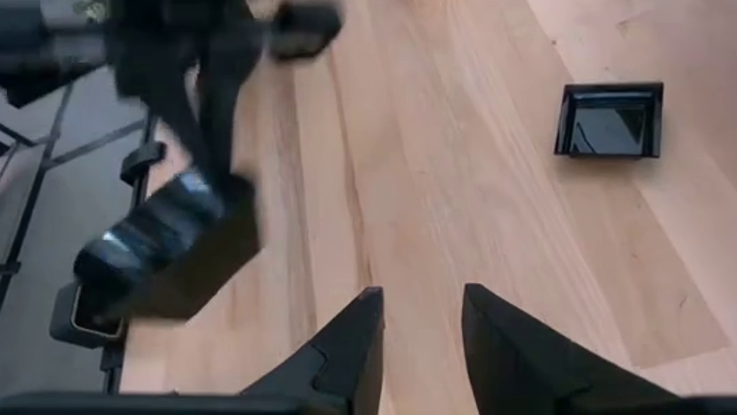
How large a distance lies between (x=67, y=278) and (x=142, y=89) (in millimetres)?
1860

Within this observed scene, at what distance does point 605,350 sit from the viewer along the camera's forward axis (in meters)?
0.25

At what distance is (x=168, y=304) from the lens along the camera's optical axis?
215mm

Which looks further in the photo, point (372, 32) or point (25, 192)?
point (25, 192)

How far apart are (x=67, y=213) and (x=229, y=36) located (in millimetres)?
2103

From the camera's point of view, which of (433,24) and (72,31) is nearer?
(72,31)

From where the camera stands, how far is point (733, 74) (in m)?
0.30

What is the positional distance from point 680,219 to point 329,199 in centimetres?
24.8

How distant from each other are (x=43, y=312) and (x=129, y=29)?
6.220ft

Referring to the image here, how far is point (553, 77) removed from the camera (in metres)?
0.35

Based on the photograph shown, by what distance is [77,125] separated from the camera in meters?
2.28

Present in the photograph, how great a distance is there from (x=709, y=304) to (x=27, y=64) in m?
0.37

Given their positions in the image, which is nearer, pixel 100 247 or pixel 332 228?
pixel 100 247

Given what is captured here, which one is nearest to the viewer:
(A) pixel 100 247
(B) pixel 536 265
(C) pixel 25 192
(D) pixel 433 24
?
(A) pixel 100 247

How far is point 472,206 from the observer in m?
0.32

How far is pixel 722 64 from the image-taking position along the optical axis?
0.30m

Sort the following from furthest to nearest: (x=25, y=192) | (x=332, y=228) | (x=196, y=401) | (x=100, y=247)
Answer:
(x=25, y=192) → (x=332, y=228) → (x=100, y=247) → (x=196, y=401)

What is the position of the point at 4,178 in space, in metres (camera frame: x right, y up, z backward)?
(-1.847, 0.146, -2.293)

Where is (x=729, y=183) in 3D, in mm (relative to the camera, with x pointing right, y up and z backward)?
(219, 14, -266)

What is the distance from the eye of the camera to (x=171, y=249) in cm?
20.5

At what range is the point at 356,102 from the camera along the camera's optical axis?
1.389 ft

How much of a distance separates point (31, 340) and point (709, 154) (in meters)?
2.06

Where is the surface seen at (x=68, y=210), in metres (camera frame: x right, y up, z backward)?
(-1.294, -0.014, -1.942)
